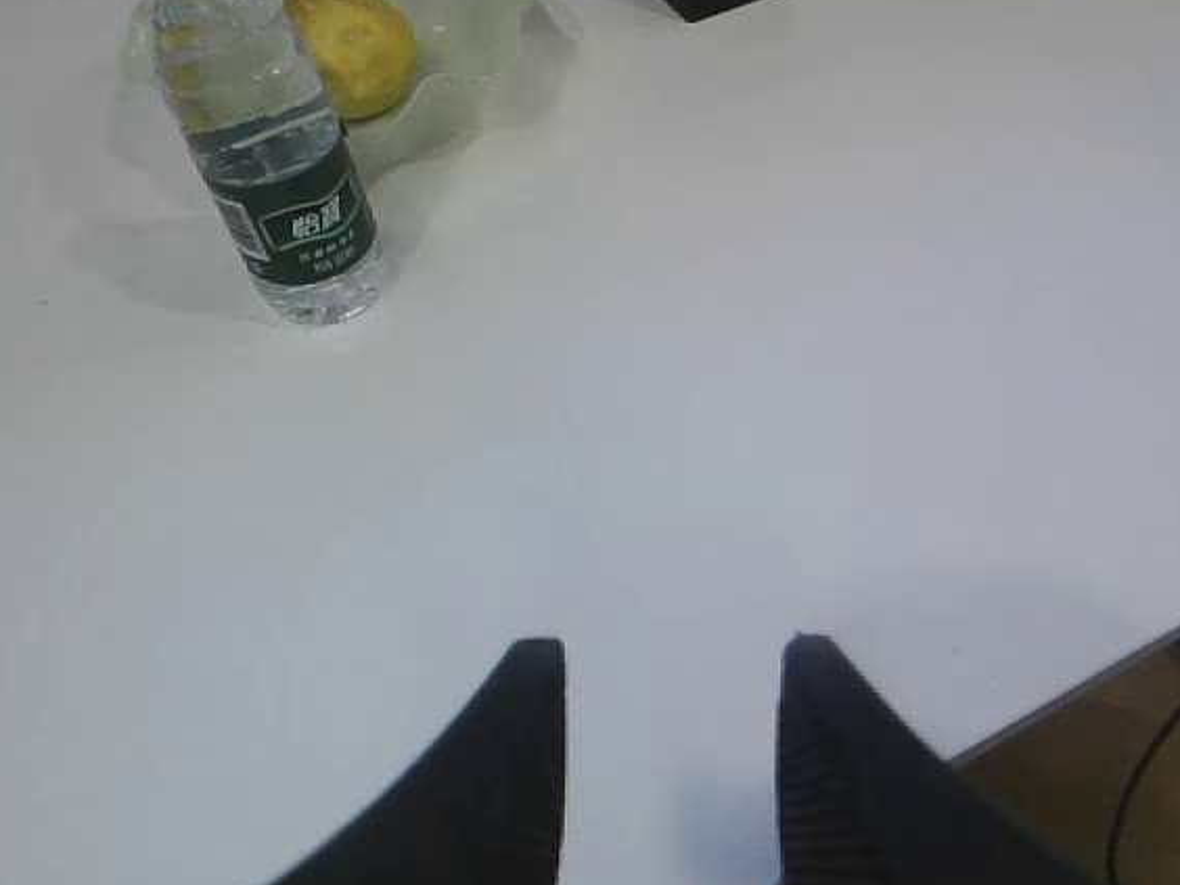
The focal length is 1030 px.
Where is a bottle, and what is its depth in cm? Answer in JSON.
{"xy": [243, 88], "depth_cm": 38.1}
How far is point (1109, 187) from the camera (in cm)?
50.1
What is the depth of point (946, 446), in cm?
41.0
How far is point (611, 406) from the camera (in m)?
0.43
